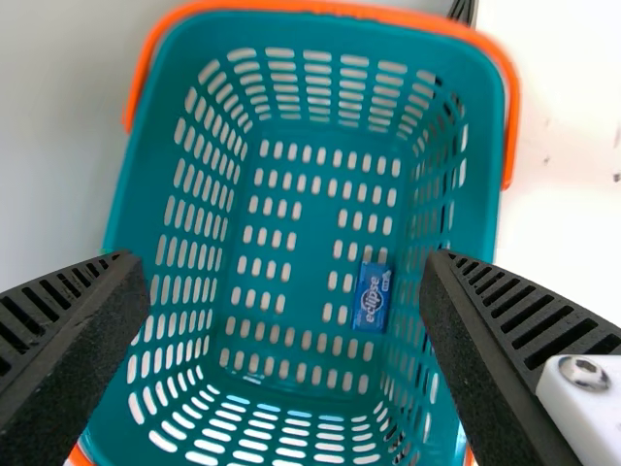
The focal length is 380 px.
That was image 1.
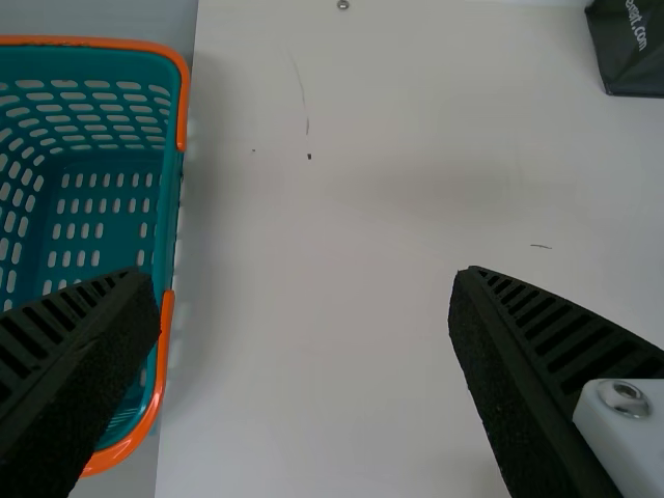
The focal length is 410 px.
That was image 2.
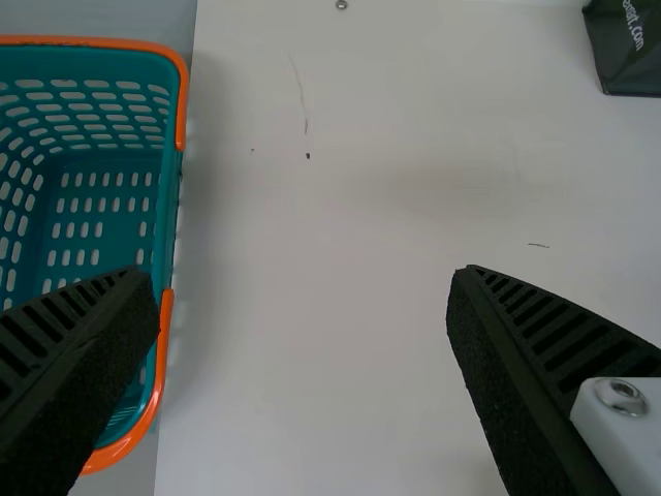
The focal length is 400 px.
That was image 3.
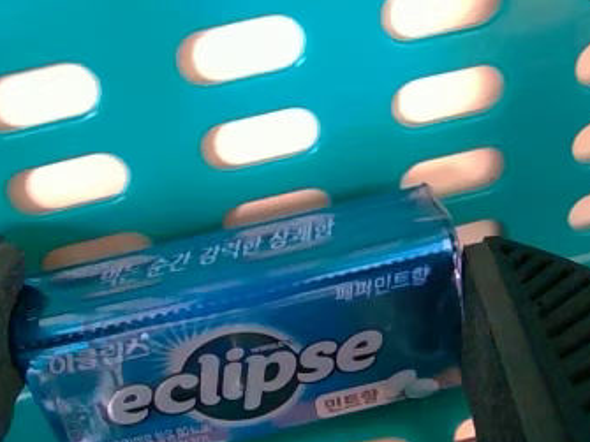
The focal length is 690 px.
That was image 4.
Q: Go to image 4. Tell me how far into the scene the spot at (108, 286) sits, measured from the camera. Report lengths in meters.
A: About 0.119 meters
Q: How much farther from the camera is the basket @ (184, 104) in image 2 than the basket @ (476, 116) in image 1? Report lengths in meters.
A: 0.074 meters
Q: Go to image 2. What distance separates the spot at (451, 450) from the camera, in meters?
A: About 0.352 meters
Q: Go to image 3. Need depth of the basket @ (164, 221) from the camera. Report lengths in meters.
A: About 0.329 meters
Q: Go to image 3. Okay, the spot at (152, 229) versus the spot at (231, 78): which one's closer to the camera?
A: The spot at (231, 78)
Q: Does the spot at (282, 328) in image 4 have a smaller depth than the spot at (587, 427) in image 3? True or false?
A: False
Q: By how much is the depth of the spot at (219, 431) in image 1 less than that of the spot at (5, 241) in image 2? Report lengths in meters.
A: 0.118 meters
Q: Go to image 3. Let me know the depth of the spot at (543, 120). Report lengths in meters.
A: About 0.459 meters
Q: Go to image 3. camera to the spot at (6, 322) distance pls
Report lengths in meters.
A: About 0.083 meters
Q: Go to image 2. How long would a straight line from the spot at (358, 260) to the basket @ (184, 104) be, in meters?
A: About 0.213 meters
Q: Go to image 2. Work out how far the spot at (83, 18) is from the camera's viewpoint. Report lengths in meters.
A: About 0.517 meters
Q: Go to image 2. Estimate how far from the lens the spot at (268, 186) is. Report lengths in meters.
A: About 0.409 meters
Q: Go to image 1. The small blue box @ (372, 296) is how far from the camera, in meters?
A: About 0.415 meters
